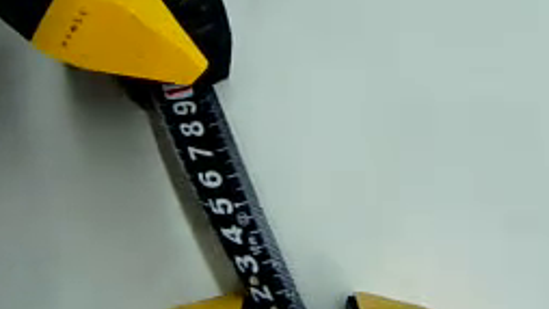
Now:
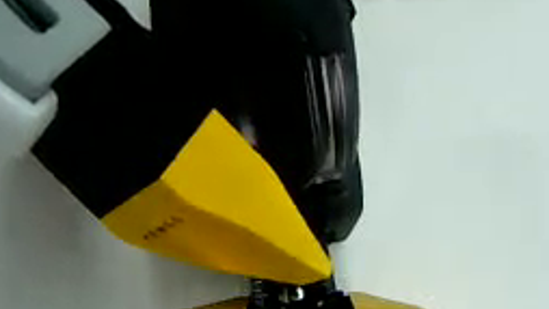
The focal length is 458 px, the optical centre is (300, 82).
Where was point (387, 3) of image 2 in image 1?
out of view
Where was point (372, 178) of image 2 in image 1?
[242, 30]
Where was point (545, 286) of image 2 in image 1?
[407, 95]
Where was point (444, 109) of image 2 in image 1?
out of view
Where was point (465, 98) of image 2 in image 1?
out of view
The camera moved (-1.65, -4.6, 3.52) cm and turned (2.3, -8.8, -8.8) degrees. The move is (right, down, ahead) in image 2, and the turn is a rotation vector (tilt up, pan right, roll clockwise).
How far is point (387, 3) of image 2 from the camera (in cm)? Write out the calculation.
Same point in image 1: out of view, so can't triangulate
Depth: about 19.6 cm
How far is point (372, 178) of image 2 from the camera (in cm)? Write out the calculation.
Same point in image 1: (242, 30)
Lens distortion: small
Without the rotation = (242, 30) rotated by (-2.3, 8.8, 8.8) degrees = (320, 46)
Shift in y = 46 - 178 = -132 px
Pixels from centre = 46 - 82 = -36 px
Depth = (focal length * move down - pixels from centre * move ahead) / shift = (458 * (-4.6) - (-36) * 3.52) / (-132) = (-2106.8 - (-126.72)) / (-132) = -1980.08 / (-132) = 15.0 cm
